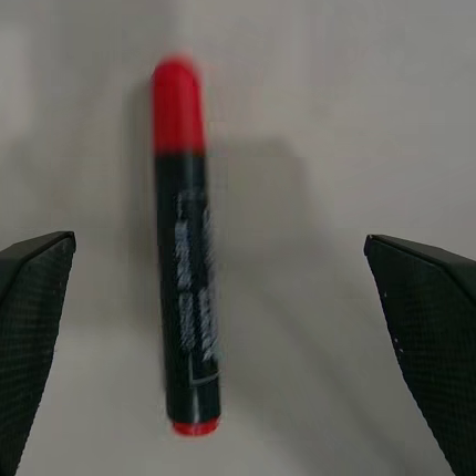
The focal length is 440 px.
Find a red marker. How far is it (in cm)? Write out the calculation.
Position in the image: (184, 308)
Edges: (173, 57), (195, 436)
Size in pixels = √((195 - 173)² + (436 - 57)²) = 380 px
Physical size ≈ 12.4 cm
Depth = focal length × physical size / size in pixels = 440 × 12.4 / 380 = 14.4 cm
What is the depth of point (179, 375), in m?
0.143
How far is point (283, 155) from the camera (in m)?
0.160
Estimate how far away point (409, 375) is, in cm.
8.6
